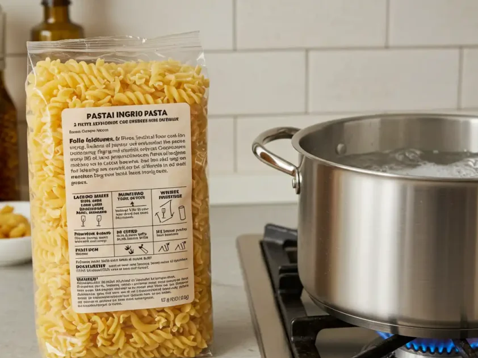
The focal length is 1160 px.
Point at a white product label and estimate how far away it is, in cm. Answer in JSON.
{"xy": [128, 206], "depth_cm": 94.0}
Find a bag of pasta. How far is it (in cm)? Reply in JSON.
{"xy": [119, 197], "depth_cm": 93.8}
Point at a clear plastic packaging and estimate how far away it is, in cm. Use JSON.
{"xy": [49, 194], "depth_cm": 94.0}
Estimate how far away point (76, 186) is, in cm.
92.9
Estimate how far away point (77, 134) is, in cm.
92.2
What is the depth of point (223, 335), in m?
1.044
